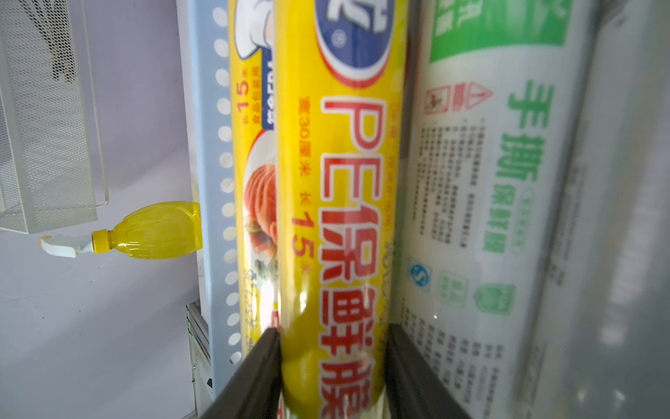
1. Estimate the camera's range to the yellow roll seen at (341, 203). Measure in meters.
0.064 metres
2. distance the point at (68, 403) and the point at (423, 344)
Measure in meters.
0.711 metres
3. Would you say the point at (68, 403) sits under 1 metre away from the camera?
yes
4. Is the point at (467, 167) further back in the scene than the point at (120, 200)?
no
5. Camera distance of the point at (505, 83) in meters?
0.064 metres
